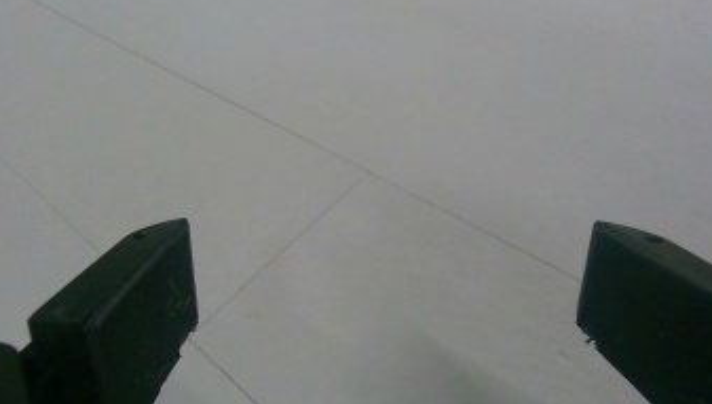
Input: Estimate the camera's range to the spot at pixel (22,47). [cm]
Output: Roughly 28.0 cm.
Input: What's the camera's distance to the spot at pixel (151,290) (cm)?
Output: 7.2 cm, roughly.
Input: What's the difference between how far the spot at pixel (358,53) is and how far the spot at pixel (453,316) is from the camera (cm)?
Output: My estimate is 10.5 cm.
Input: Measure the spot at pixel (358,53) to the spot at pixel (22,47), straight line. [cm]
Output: About 21.0 cm apart.
